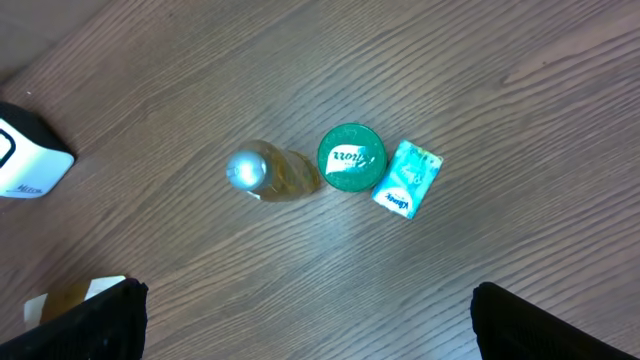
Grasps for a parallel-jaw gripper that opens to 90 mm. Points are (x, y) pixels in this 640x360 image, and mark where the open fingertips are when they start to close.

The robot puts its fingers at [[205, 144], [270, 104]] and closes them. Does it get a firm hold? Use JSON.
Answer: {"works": false, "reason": "misses"}

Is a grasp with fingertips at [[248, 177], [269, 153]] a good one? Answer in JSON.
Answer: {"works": false, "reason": "too_narrow"}

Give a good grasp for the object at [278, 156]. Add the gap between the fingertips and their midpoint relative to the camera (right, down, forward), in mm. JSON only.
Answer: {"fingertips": [[236, 193], [291, 149]], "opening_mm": 59, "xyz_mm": [-43, -6, 263]}

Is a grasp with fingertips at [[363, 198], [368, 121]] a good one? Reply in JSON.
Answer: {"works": true}

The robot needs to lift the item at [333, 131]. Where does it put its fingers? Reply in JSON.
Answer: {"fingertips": [[348, 120], [357, 199]]}

